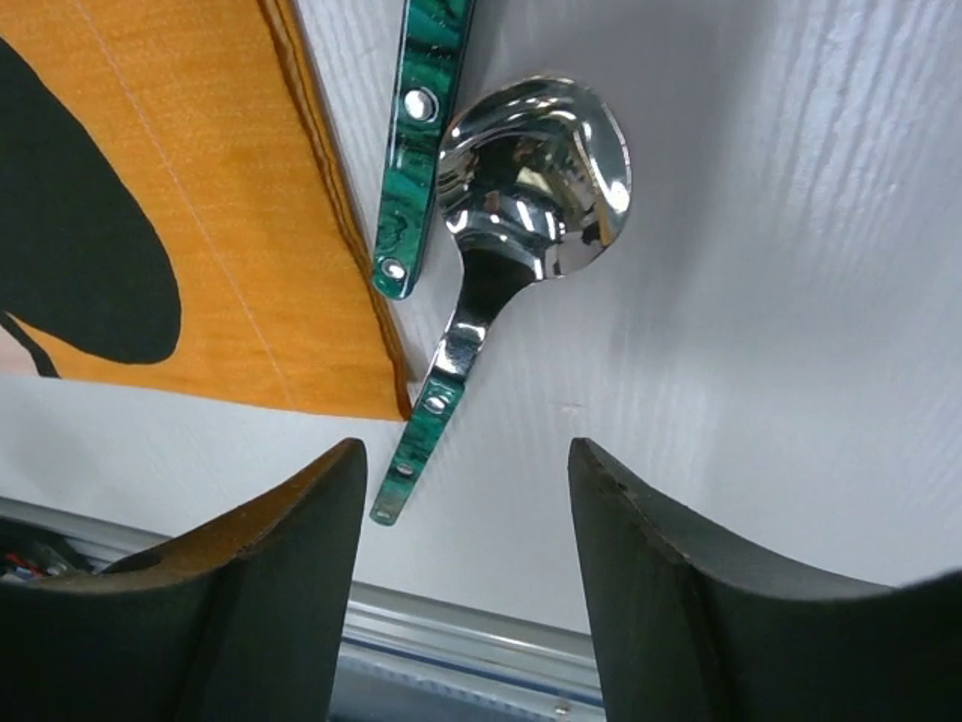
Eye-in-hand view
Is the spoon on the gripper's right or left side?

Right.

Please estimate the fingertips' distance from the orange Mickey Mouse placemat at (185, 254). Measure in inches.

4.2 inches.

What's the forward offset of the spoon from the fingertips along the tool axis? Measure in inches.

1.2 inches.

